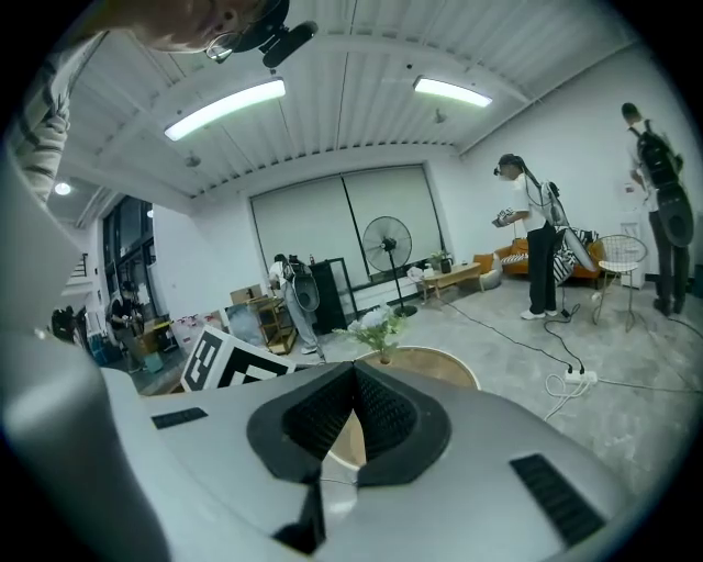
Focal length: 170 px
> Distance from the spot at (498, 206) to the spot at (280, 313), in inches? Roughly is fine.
171 in
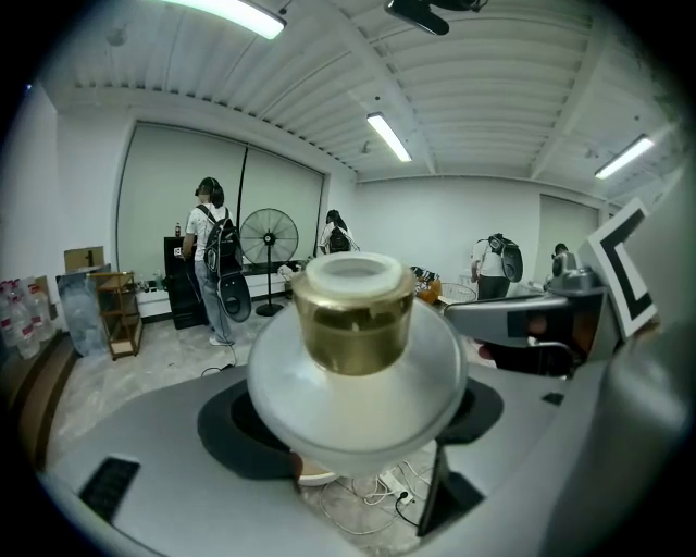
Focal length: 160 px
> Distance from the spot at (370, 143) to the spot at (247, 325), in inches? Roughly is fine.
133 in
